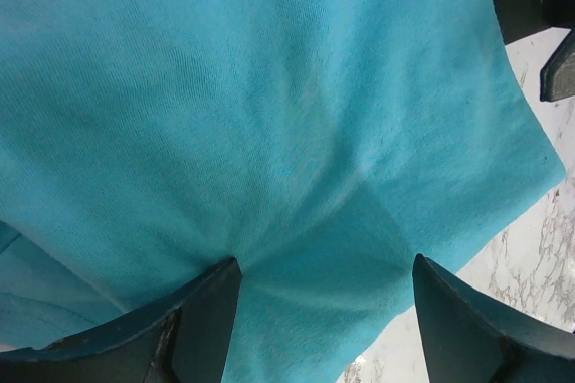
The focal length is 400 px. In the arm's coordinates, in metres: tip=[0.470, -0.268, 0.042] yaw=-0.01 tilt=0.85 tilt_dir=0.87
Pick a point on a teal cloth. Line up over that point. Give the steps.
Teal cloth: at (320, 130)
Going straight down, the gripper lands at: (321, 266)
Gap right in the picture ~ 0.002 m
Gap up in the picture ~ 0.051 m
Picture right, in the arm's axes = (cos(yaw), sin(yaw)) = (cos(-0.01), sin(-0.01)) = (1.000, -0.010)
Picture up, in the arm's axes = (-sin(yaw), cos(yaw)) = (0.010, 1.000)
Move = gap right * picture right + gap up * picture up = 0.002 * (1.000, -0.010) + 0.051 * (0.010, 1.000) = (0.003, 0.051) m
Goal = tip + move = (0.470, -0.268) + (0.003, 0.051) = (0.473, -0.217) m
Length of the move = sqrt(0.003**2 + 0.051**2) = 0.051 m
Lined up before the move (within 0.02 m)? 0.051 >= 0.02, so no
